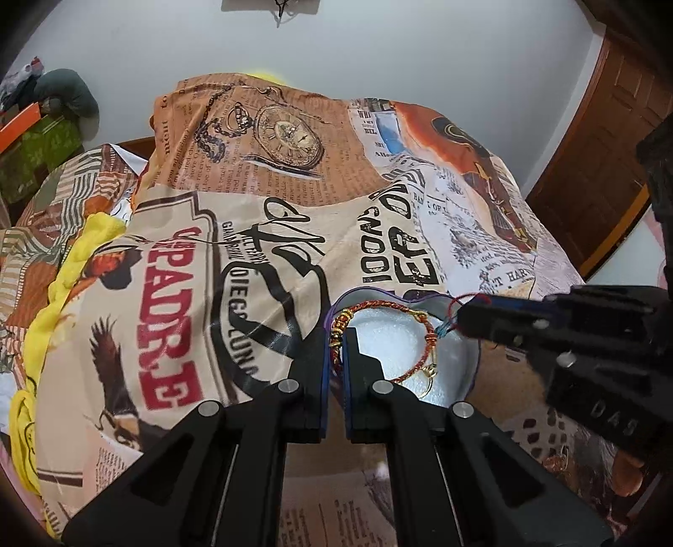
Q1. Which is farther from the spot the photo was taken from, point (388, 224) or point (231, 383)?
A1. point (388, 224)

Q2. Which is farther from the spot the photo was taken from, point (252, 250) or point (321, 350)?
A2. point (252, 250)

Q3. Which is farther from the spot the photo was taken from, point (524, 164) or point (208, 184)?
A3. point (524, 164)

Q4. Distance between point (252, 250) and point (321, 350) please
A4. 13.8 cm

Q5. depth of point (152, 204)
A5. 25.8 cm

